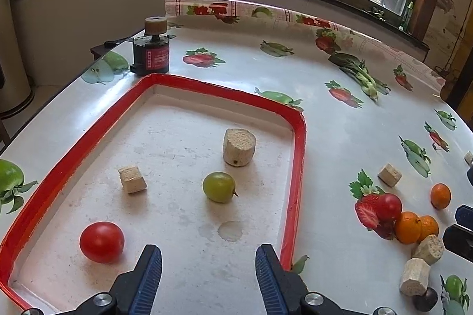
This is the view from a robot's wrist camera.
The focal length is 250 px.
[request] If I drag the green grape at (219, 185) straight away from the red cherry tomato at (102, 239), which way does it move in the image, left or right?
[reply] Right
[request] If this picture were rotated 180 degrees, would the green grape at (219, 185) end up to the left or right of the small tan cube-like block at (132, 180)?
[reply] Left
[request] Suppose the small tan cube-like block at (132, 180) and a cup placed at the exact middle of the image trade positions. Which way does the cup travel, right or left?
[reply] Left
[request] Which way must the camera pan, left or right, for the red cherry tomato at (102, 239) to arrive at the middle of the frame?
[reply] Left
